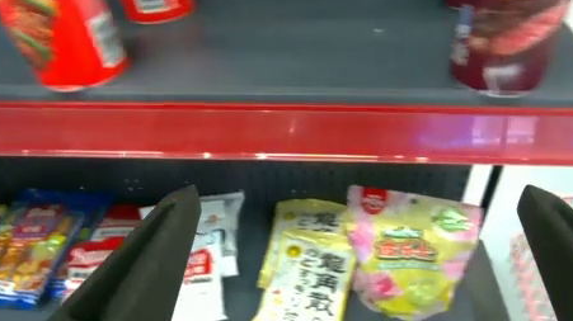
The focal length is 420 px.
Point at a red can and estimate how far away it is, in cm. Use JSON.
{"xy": [511, 18], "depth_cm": 25.4}
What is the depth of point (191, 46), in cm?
35.7
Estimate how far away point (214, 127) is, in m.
0.306
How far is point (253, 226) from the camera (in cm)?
77.1
